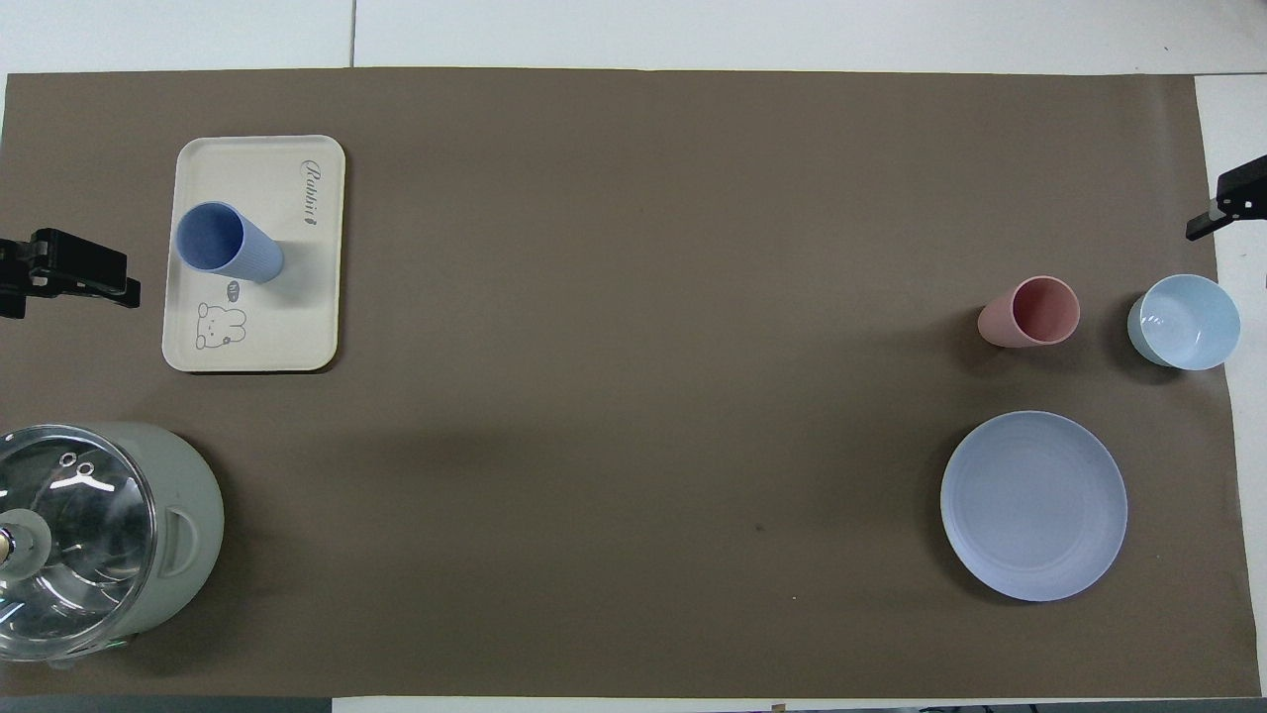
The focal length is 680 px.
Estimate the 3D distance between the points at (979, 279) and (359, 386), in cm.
80.1
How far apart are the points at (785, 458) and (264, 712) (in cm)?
144.0
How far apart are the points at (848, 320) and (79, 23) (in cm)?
110.5
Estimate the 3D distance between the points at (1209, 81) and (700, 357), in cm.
77.6
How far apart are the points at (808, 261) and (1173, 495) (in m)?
0.537
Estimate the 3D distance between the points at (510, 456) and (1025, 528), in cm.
63.8
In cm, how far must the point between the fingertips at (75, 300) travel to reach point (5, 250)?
10.4
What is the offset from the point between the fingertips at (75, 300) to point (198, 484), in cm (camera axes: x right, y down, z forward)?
-6.7, 18.9, 25.2
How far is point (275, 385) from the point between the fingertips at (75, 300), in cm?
33.8
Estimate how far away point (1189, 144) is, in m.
0.888
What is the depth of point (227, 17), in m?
0.919
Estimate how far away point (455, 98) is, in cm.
89.3
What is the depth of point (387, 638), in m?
0.817
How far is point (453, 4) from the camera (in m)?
0.916
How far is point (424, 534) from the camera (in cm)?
83.9
